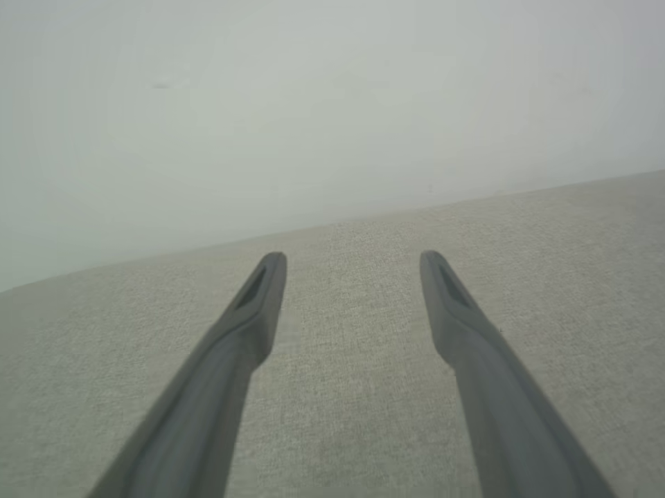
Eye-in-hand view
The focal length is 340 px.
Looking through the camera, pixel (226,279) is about 32 cm away.
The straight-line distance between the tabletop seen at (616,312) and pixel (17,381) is 42 cm.
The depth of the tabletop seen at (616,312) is 20 cm.
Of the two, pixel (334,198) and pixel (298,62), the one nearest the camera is pixel (298,62).
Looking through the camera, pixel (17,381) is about 26 cm away.
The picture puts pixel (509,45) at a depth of 46 cm.
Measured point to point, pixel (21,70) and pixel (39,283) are 29 cm apart.
